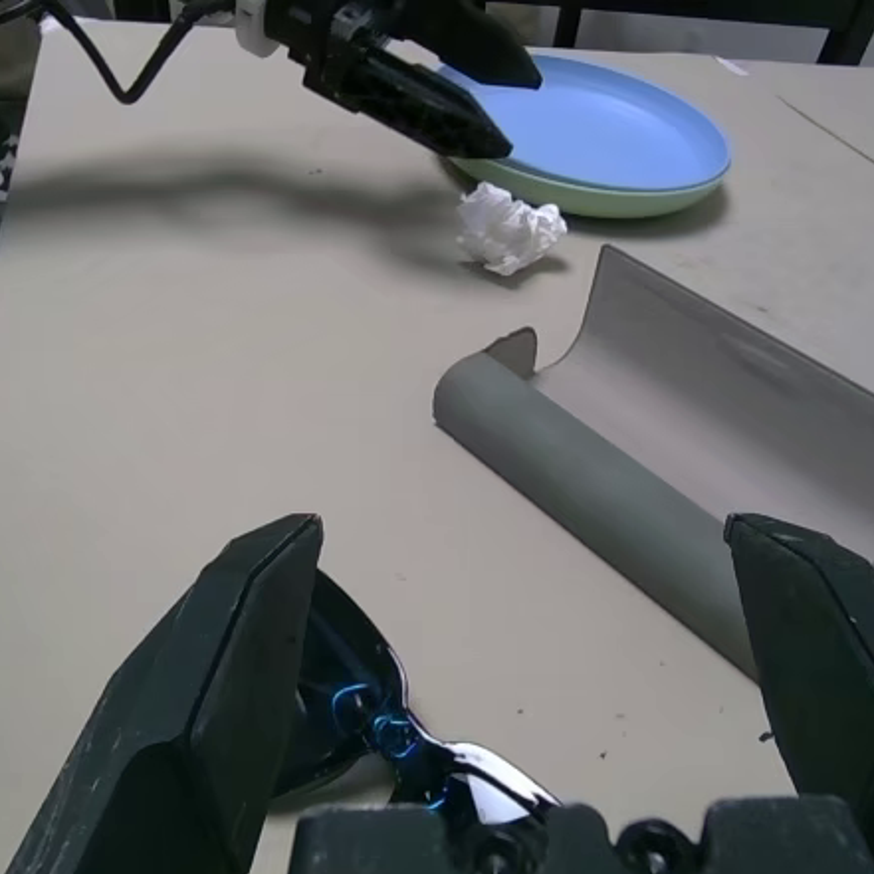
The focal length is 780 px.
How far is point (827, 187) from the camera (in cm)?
53.6
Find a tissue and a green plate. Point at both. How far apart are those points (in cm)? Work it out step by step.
Tissue: pixel (508, 232), depth ≈ 37.1 cm
Green plate: pixel (579, 199), depth ≈ 41.6 cm
Offset in the image plane ≈ 5.2 cm
Depth offset = 41.6 - 37.1 = 4.5 cm
Total distance = sqrt(offset in the image plane^2 + depth offset^2) = sqrt(5.2^2 + 4.5^2) = 6.9 cm
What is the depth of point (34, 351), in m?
0.285
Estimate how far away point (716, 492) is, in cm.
28.7
